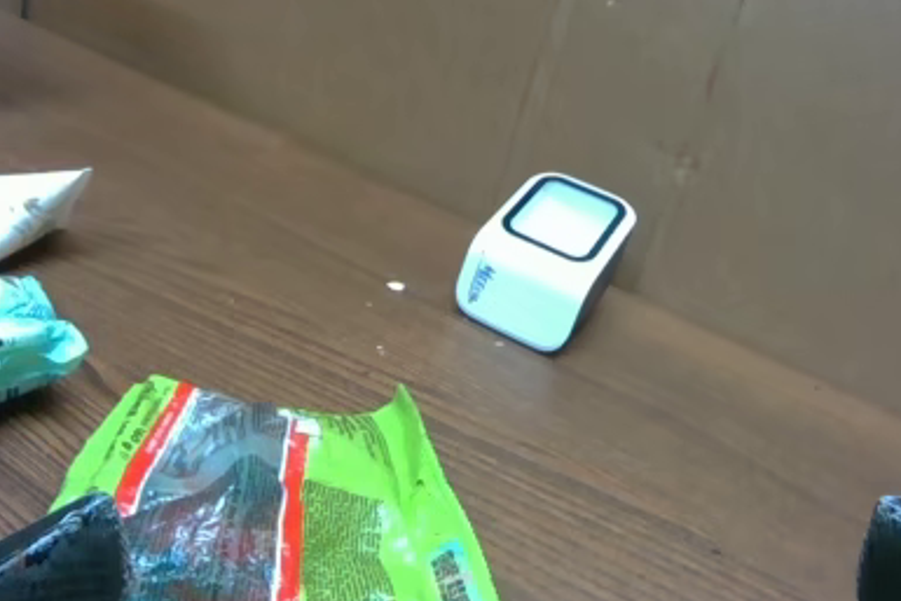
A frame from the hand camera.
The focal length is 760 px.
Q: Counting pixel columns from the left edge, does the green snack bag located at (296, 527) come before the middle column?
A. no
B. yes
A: B
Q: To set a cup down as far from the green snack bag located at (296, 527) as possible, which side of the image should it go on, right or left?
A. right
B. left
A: A
